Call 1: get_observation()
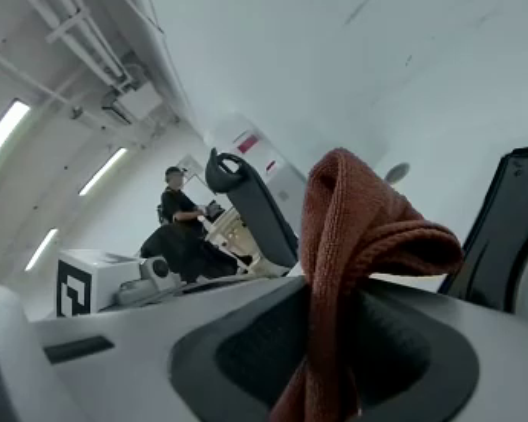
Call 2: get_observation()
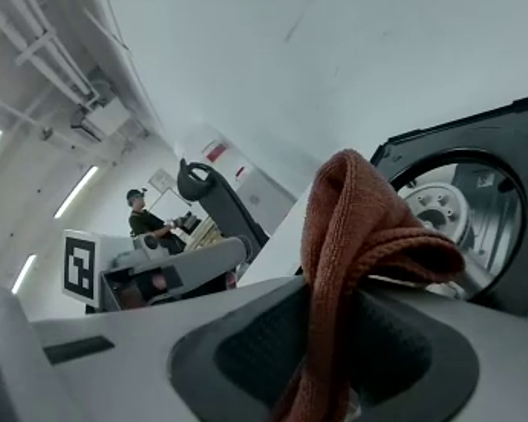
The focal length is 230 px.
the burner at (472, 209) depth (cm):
10.5
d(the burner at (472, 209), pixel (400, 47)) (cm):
33.4
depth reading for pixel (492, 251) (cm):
8.4
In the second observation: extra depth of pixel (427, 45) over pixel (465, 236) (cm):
13.5
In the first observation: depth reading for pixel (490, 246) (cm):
11.3
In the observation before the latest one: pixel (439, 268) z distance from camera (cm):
9.3
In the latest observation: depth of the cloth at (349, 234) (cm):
9.2
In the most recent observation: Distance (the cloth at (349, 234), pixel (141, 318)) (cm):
8.0
